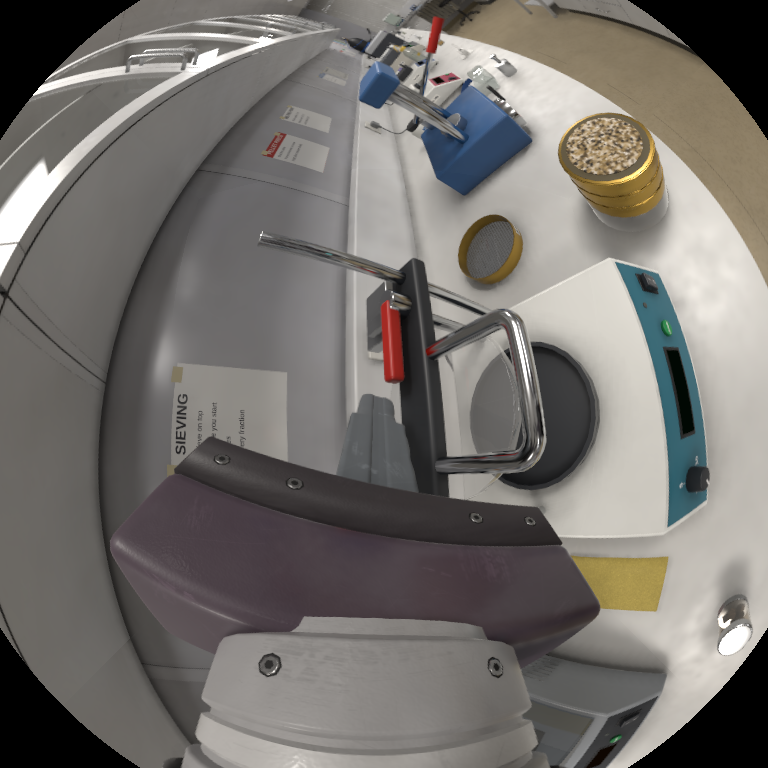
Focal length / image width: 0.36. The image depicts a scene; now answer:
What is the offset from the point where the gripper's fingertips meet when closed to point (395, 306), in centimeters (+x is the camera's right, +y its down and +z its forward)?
(1.6, -7.8, 1.7)

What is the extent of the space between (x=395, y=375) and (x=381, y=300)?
6.7 centimetres

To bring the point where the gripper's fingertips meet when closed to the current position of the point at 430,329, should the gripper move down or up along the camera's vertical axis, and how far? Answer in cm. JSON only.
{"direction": "up", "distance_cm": 6.0}

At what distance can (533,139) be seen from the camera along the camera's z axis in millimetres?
368

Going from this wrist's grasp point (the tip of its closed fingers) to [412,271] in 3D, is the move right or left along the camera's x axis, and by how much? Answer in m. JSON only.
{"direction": "right", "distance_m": 0.031}

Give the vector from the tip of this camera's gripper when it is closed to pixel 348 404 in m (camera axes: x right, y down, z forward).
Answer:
(-0.062, 0.021, 0.342)

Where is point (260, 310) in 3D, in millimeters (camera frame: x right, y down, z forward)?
(-245, -146, 492)

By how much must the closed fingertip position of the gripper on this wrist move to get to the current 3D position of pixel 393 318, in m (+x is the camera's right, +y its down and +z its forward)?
(0.014, -0.068, 0.015)

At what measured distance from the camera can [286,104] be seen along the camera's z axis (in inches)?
27.75

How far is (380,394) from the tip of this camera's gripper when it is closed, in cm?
34.9

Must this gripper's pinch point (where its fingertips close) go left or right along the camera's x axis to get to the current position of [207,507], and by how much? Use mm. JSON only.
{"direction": "left", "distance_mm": 30}

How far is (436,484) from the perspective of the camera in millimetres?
169

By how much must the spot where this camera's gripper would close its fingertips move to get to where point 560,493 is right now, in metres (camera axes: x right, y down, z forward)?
(0.205, 0.104, 0.062)

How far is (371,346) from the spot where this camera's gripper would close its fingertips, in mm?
98

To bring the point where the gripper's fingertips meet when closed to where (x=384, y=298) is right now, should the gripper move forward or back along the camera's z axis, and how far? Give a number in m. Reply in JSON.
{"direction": "forward", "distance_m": 0.025}

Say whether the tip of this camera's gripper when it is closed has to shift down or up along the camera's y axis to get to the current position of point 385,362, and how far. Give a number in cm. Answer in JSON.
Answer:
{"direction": "up", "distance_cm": 3.4}

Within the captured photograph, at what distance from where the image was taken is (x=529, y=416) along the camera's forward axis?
0.119 meters

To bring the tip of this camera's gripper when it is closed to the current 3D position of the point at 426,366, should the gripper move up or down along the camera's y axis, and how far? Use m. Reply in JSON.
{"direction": "up", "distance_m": 0.031}
